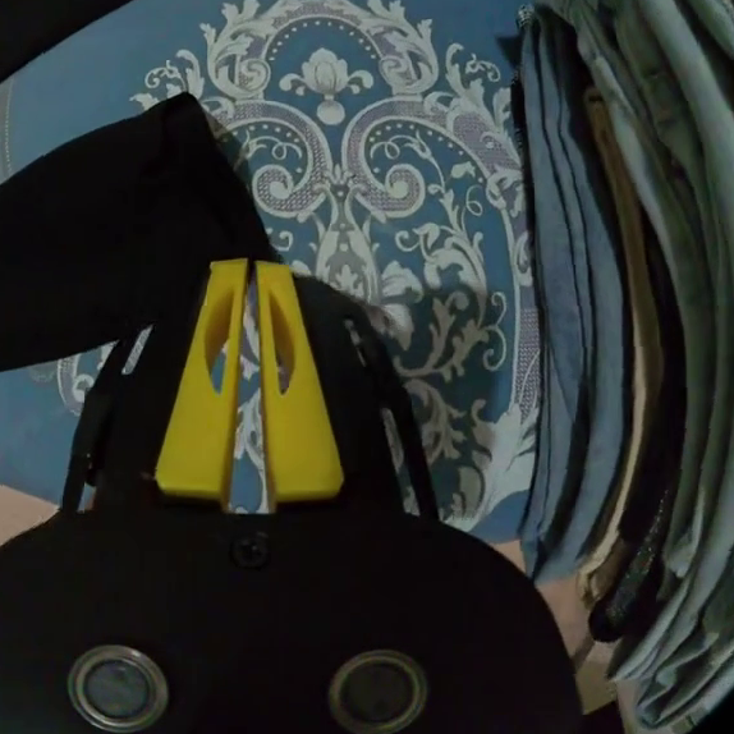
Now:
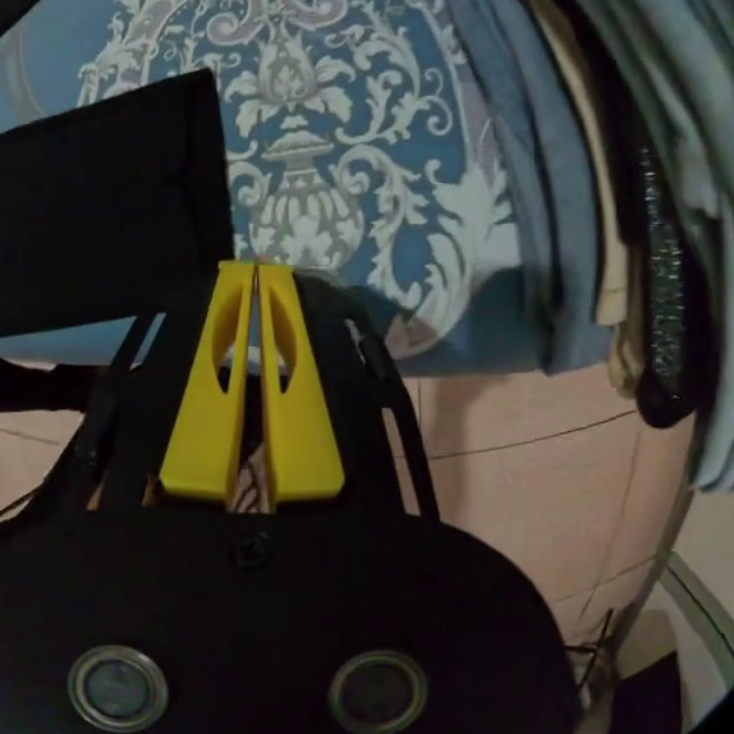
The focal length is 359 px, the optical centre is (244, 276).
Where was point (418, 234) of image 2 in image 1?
[451, 467]
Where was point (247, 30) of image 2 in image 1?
[304, 199]
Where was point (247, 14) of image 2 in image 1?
[305, 175]
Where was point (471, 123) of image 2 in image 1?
[521, 357]
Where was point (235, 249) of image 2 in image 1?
hidden
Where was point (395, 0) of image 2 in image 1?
[476, 193]
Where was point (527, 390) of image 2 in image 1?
hidden
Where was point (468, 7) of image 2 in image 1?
[563, 248]
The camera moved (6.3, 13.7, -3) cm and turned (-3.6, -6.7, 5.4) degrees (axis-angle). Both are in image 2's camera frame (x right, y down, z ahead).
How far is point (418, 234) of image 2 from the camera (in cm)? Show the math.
Same point in image 1: (451, 467)
Lens distortion: too large to triangulate
Depth ≈ 22.9 cm
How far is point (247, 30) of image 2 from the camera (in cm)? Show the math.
Same point in image 1: (304, 199)
Lens distortion: too large to triangulate
Depth ≈ 26.8 cm
